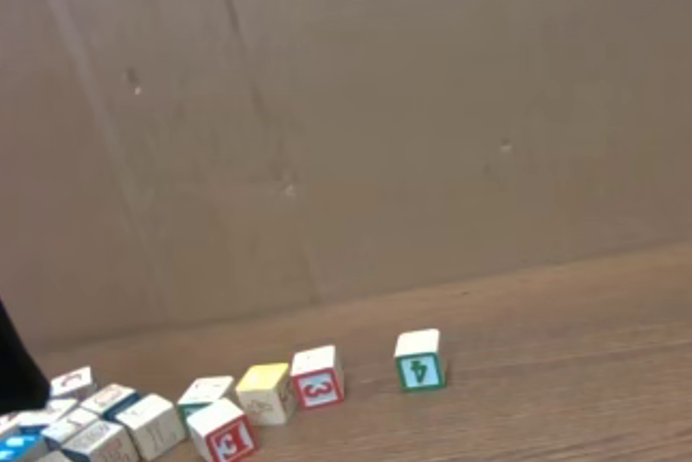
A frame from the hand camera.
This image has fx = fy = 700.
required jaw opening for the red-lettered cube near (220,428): 3.3 centimetres
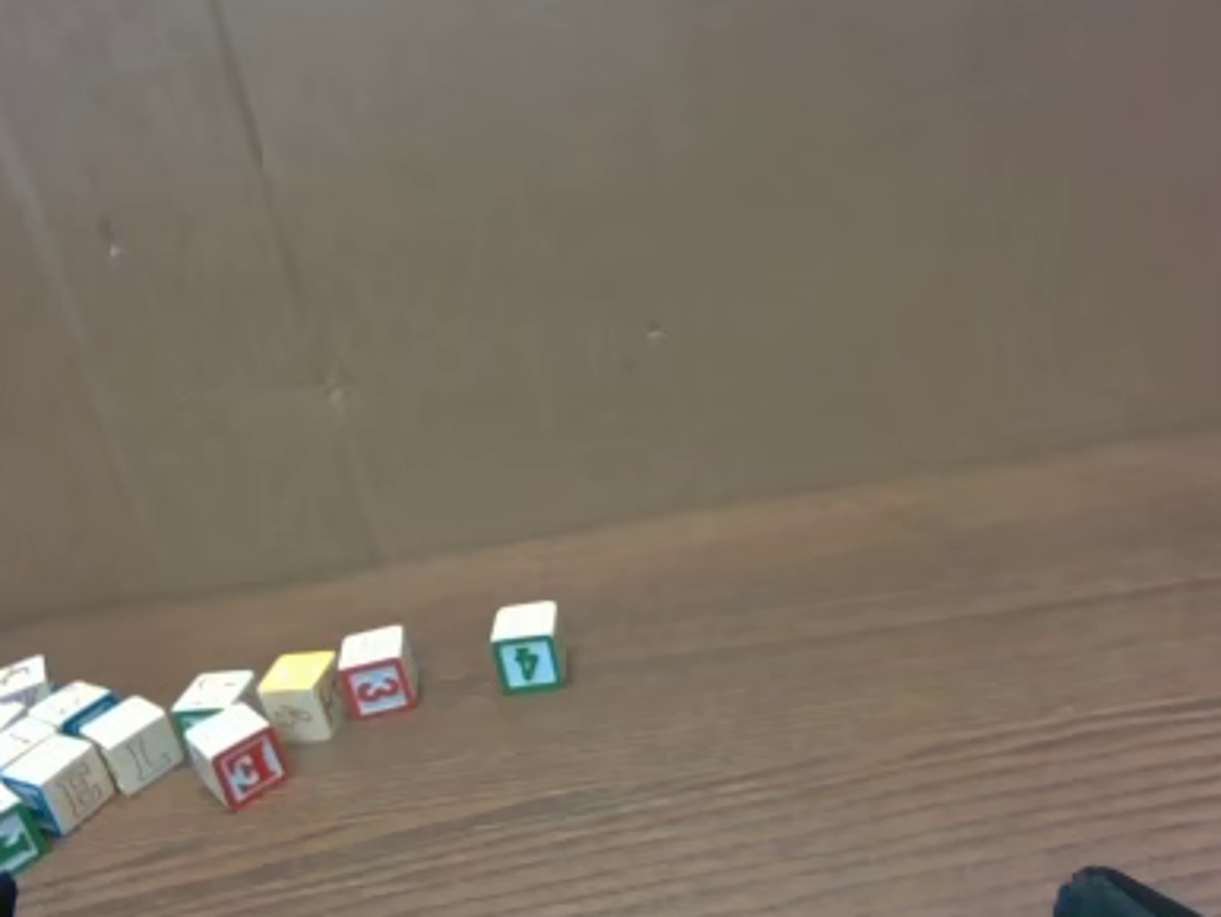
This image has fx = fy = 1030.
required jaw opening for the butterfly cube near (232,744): 3.6 centimetres
